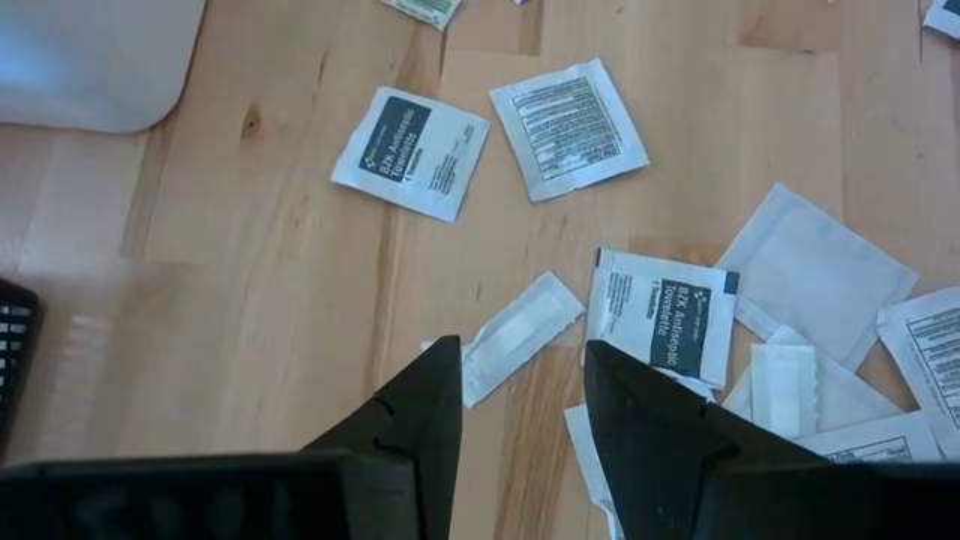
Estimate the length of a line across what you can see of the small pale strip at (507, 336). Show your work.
True span: about 2.2 cm
Edge pixels: (491, 318), (529, 361)
Apparent span = sqrt((529 - 491)^2 + (361 - 318)^2) = 57 px
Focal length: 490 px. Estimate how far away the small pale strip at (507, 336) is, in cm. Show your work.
Distance from the camera = focal length * true span / apparent span = 490 * 2.2 / 57 = 18.9 cm
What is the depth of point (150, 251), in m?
0.209
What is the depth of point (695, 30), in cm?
21.7
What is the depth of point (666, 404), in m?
0.074
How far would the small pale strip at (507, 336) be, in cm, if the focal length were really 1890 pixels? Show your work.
Distance from the camera = focal length * true span / apparent span = 1890 * 2.2 / 57 = 72.9 cm
